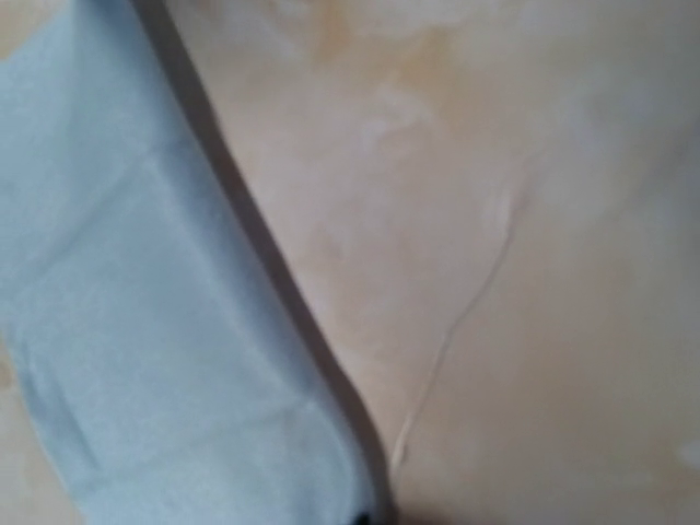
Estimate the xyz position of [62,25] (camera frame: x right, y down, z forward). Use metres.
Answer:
(-0.064, -0.054, 0.113)

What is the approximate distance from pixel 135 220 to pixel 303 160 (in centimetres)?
3.7

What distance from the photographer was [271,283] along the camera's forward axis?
99 millimetres

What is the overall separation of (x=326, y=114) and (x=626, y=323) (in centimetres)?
6.1

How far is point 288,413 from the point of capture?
9.9 centimetres

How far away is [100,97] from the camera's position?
4.32 inches

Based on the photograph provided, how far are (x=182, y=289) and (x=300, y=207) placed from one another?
1.12 inches

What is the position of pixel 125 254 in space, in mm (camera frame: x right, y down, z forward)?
(-44, -2, 108)

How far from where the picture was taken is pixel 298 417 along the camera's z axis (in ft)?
0.322

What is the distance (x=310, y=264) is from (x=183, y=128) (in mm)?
37

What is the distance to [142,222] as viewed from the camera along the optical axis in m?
0.107

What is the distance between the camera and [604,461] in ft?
0.276

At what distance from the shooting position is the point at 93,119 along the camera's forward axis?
0.110 metres

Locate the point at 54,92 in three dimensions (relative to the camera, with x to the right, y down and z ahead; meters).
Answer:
(-0.065, -0.038, 0.113)

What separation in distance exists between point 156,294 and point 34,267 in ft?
0.113

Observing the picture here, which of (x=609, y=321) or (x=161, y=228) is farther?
(x=161, y=228)

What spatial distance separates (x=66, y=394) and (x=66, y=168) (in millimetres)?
49

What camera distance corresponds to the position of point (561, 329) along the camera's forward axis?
8.6 centimetres

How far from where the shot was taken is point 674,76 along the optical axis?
80 millimetres

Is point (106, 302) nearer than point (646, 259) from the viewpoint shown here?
No

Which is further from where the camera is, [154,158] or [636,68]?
[154,158]
